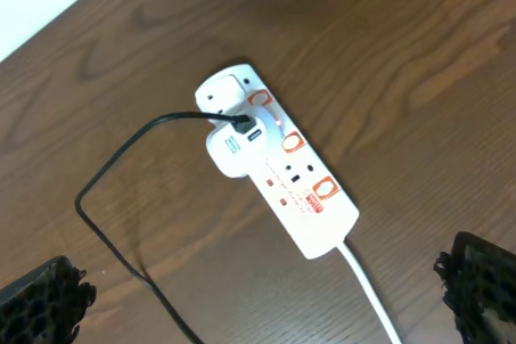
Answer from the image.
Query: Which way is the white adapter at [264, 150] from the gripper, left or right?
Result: Right
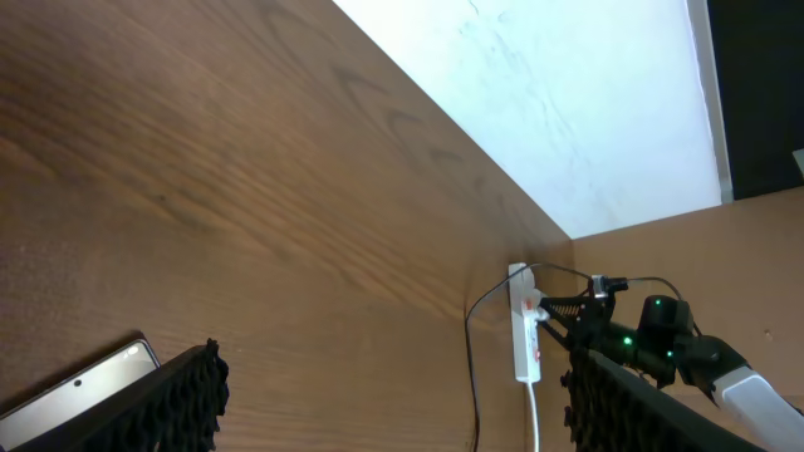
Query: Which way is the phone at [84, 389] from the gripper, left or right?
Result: Left
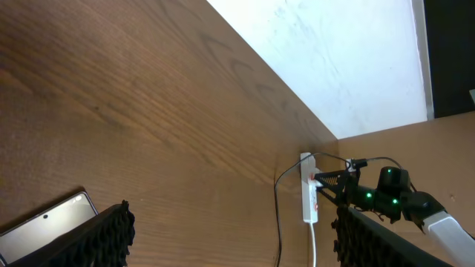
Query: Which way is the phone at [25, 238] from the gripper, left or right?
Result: Left
